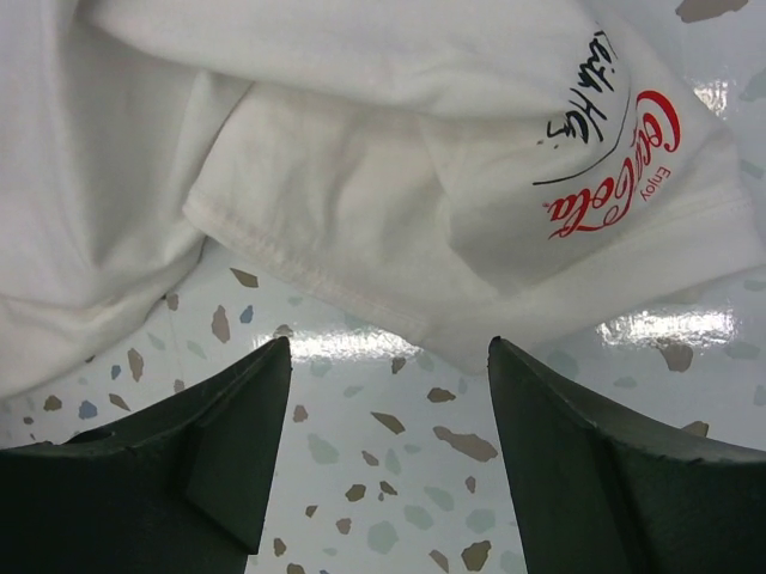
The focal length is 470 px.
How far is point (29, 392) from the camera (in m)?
0.323
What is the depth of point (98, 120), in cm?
18.4
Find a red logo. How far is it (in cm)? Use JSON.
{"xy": [589, 209], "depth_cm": 14.9}
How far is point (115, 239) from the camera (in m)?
0.218
